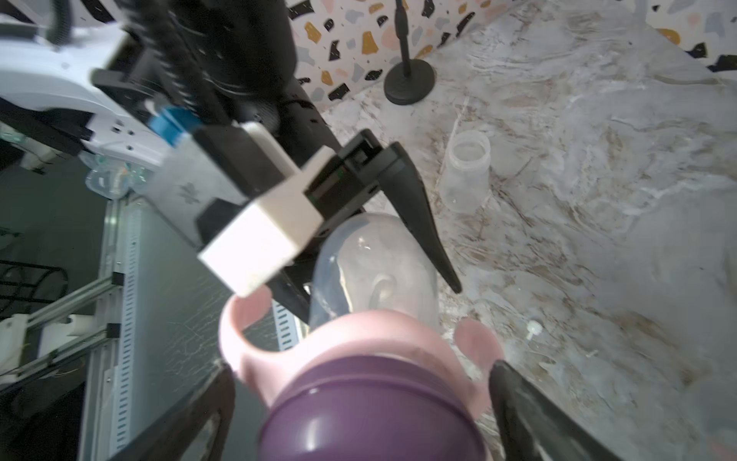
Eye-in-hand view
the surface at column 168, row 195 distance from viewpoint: 7.6 cm.
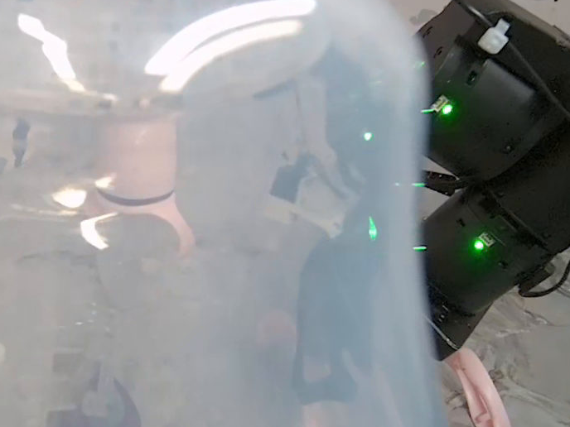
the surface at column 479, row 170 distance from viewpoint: 31.8 cm.
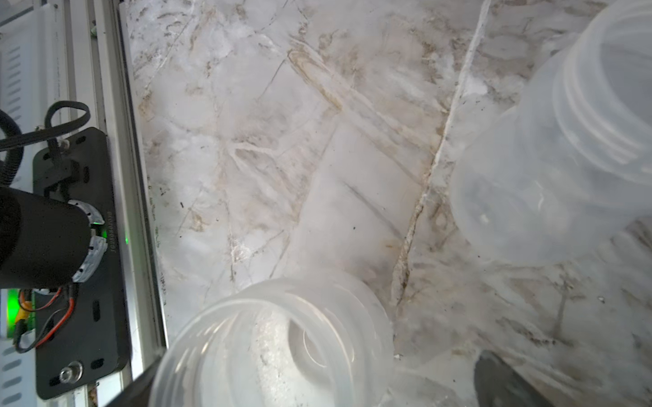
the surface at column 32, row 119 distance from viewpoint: 30.5 cm.
